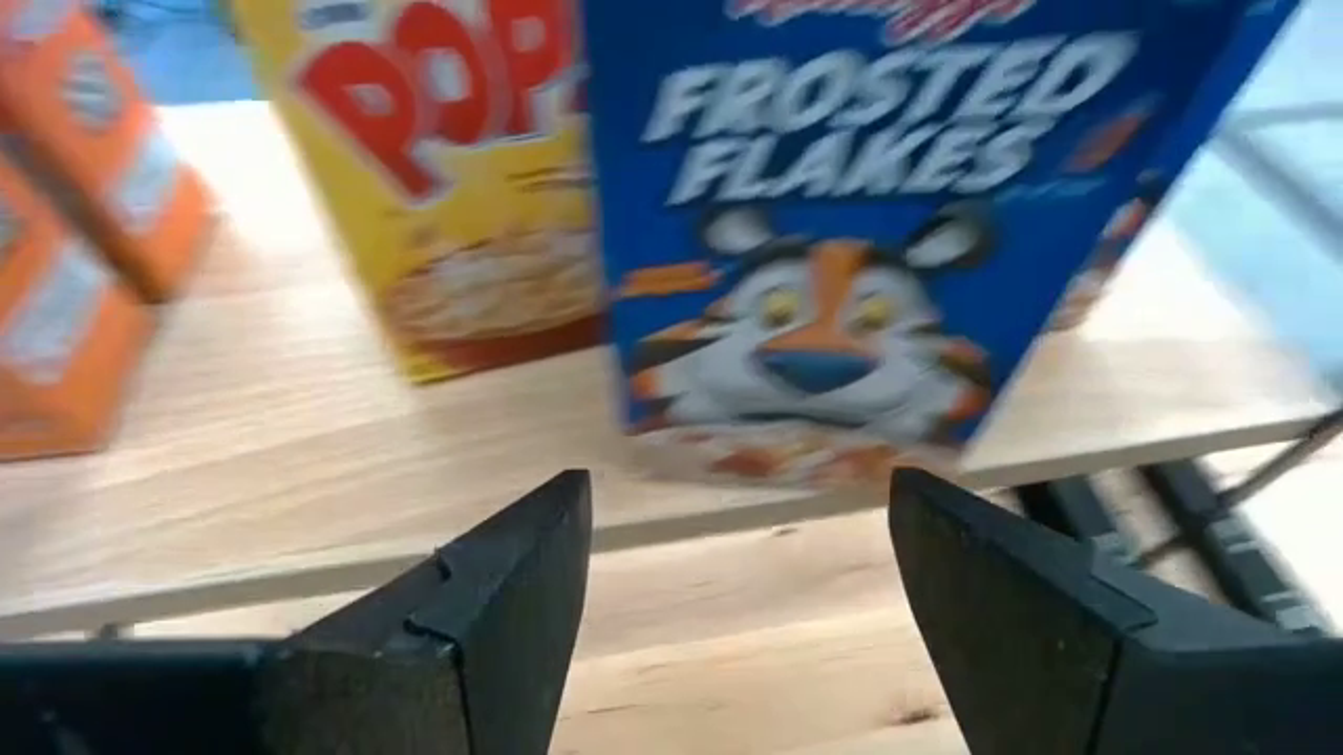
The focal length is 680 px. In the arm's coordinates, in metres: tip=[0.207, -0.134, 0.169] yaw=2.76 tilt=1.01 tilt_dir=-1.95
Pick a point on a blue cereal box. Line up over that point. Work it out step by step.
Blue cereal box: pixel (884, 158)
Where the gripper would land: (716, 726)
Error right in the picture: about 0.016 m
Error up in the picture: about 0.026 m
Picture right, in the arm's axes = (cos(yaw), sin(yaw)) = (cos(2.76), sin(2.76)) = (-0.928, 0.372)
Picture up, in the arm's axes = (-sin(yaw), cos(yaw)) = (-0.372, -0.928)
Move = error right * picture right + error up * picture up = 0.016 * (-0.928, 0.372) + 0.026 * (-0.372, -0.928) = (-0.025, -0.018) m
New position = tip + move = (0.207, -0.134) + (-0.025, -0.018) = (0.182, -0.152) m
Length of the move = sqrt((-0.025)^2 + (-0.018)^2) = 0.031 m
Lined up before the move (within 0.02 m)? 0.031 >= 0.02, so no
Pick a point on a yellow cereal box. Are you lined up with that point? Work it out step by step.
Yellow cereal box: pixel (427, 91)
Where the gripper would land: (716, 726)
Error right in the picture: about -0.058 m
Error up in the picture: about 0.063 m
Picture right, in the arm's axes = (cos(yaw), sin(yaw)) = (cos(2.76), sin(2.76)) = (-0.928, 0.372)
Picture up, in the arm's axes = (-sin(yaw), cos(yaw)) = (-0.372, -0.928)
Move = error right * picture right + error up * picture up = -0.058 * (-0.928, 0.372) + 0.063 * (-0.372, -0.928) = (0.030, -0.080) m
New position = tip + move = (0.207, -0.134) + (0.030, -0.080) = (0.237, -0.214) m
Length of the move = sqrt(0.030^2 + (-0.080)^2) = 0.085 m
Lined up (within 0.02 m)? 0.085 >= 0.02, so no
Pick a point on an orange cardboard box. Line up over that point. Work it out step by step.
Orange cardboard box: pixel (76, 108)
Where the gripper would land: (716, 726)
Error right in the picture: about -0.154 m
Error up in the picture: about 0.094 m
Picture right, in the arm's axes = (cos(yaw), sin(yaw)) = (cos(2.76), sin(2.76)) = (-0.928, 0.372)
Picture up, in the arm's axes = (-sin(yaw), cos(yaw)) = (-0.372, -0.928)
Move = error right * picture right + error up * picture up = -0.154 * (-0.928, 0.372) + 0.094 * (-0.372, -0.928) = (0.108, -0.145) m
New position = tip + move = (0.207, -0.134) + (0.108, -0.145) = (0.315, -0.279) m
Length of the move = sqrt(0.108^2 + (-0.145)^2) = 0.181 m
Lined up before the move (within 0.02 m)? 0.181 >= 0.02, so no
